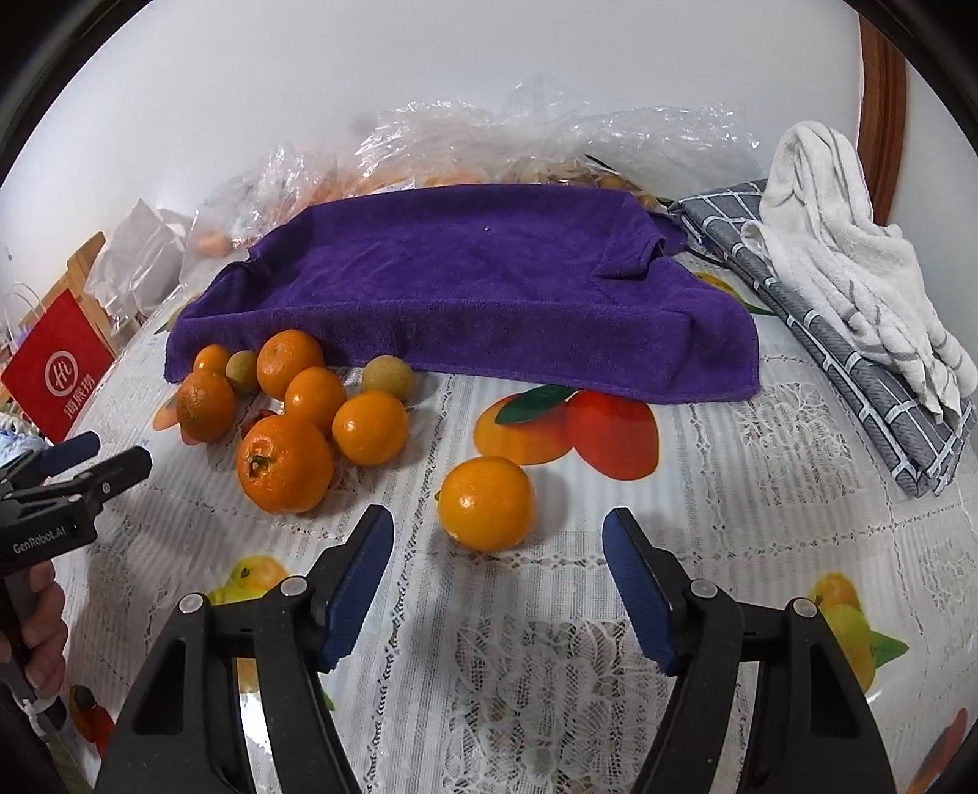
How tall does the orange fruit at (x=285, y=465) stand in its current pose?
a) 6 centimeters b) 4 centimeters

b

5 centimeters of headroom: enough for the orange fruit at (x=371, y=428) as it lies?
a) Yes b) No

a

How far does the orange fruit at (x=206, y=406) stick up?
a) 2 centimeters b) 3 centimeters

b

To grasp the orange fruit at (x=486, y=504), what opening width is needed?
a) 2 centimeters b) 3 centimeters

b

